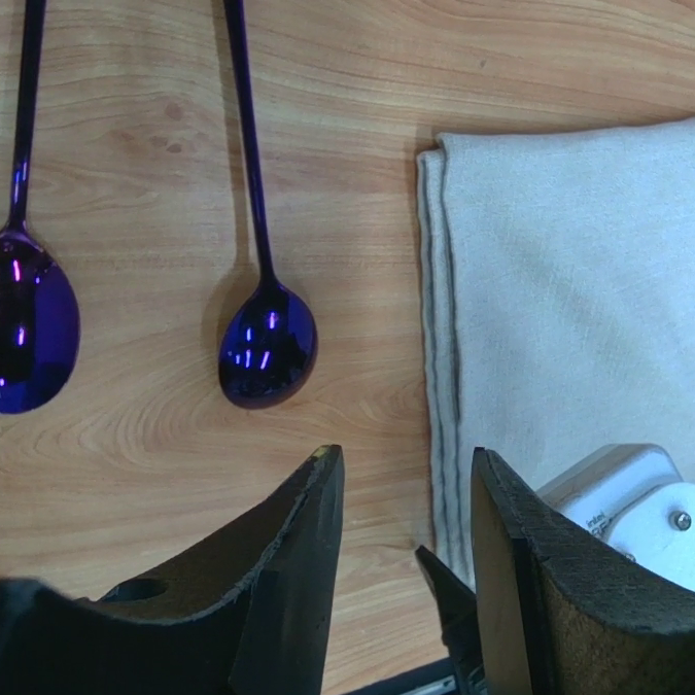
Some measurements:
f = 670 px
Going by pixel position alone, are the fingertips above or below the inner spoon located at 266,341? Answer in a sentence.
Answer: The fingertips appear below the inner spoon located at 266,341 in the 2D image.
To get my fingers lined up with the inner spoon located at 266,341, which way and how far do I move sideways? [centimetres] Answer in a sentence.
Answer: Lining my fingers up with the inner spoon located at 266,341 takes a sideways move of 5 centimetres left.
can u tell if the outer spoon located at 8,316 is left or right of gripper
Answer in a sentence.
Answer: Relative to my fingers, the outer spoon located at 8,316 is on my left.
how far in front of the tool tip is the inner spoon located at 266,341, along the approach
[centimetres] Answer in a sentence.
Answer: The along-axis distance from the fingertips to the inner spoon located at 266,341 works out to 8 centimetres.
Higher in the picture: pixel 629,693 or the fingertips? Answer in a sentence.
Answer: In the picture, the fingertips appear higher than pixel 629,693.
